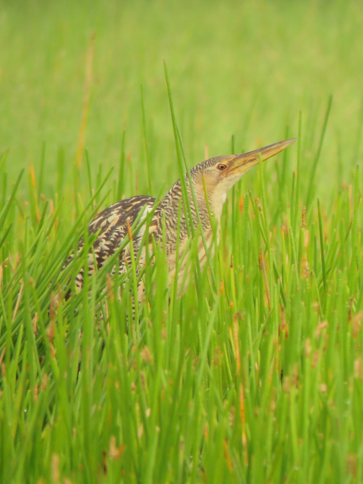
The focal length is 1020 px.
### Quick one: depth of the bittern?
5 feet

